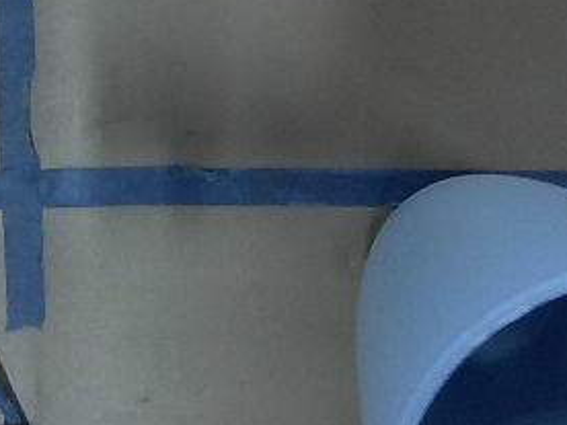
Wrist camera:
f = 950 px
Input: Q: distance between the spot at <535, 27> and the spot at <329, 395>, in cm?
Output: 10.9 centimetres.
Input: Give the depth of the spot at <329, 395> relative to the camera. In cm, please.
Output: 25.9 centimetres.
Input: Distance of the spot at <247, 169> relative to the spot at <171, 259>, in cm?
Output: 3.1 centimetres.
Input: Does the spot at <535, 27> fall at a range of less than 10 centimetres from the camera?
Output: No.
